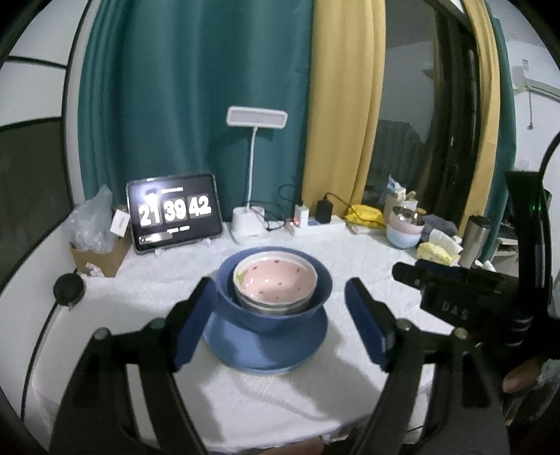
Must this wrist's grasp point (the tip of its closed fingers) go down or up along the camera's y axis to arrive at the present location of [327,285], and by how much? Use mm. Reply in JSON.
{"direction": "down", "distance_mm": 49}

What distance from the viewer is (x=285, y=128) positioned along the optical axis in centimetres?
58.1

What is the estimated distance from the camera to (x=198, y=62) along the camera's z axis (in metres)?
0.426

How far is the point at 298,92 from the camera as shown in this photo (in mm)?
543

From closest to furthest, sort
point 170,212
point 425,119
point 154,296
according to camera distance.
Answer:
point 154,296 < point 170,212 < point 425,119

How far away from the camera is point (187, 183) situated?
53.1 cm

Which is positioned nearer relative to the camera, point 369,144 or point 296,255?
point 296,255

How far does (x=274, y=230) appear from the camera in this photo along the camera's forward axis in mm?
659

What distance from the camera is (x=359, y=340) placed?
31.3 cm

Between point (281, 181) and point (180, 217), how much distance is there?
12.80 inches

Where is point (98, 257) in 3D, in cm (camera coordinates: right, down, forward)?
(-38.1, 6.7, 33.4)

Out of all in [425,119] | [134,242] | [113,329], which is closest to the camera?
[113,329]

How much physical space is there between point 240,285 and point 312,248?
311 millimetres

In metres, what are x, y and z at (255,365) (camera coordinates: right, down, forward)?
(-0.031, 0.188, 0.245)

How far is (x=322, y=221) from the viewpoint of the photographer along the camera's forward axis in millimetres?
671

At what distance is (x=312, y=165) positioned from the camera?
62.4cm

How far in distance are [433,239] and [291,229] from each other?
435 millimetres

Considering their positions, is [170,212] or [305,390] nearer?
[305,390]

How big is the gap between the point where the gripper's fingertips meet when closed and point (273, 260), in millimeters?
230

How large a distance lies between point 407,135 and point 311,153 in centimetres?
97.6

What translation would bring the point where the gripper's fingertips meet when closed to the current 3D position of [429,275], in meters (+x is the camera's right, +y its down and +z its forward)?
(0.119, 0.004, 0.005)

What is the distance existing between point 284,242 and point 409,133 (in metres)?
1.178

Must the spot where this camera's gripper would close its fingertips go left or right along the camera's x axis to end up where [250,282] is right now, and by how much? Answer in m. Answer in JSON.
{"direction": "left", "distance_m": 0.044}

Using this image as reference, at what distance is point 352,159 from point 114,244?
696mm

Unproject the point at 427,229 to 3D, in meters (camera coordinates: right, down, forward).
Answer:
(0.512, 0.012, 0.609)

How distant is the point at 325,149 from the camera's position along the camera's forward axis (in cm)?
60.2

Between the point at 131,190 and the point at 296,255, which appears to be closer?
the point at 296,255
